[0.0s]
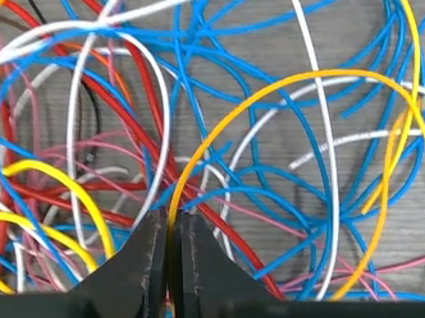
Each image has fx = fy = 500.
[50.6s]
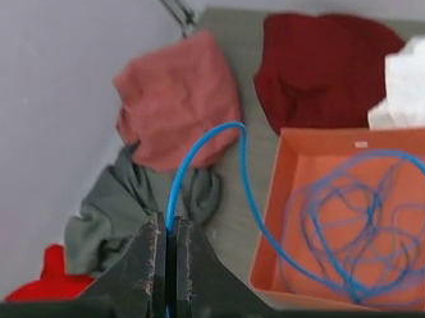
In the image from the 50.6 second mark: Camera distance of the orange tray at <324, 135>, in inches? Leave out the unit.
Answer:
23.4
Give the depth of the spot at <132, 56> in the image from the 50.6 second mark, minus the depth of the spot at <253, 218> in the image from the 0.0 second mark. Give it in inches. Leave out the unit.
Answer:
27.1
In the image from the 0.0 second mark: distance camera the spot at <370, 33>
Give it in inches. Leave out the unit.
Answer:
7.7
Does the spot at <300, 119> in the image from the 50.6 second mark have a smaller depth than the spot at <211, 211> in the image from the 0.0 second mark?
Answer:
No.
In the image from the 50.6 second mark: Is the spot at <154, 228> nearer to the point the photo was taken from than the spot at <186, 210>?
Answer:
Yes.
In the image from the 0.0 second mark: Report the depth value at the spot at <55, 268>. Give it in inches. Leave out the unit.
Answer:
7.4
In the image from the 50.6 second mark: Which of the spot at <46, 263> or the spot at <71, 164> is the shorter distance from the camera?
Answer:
spot at <46, 263>
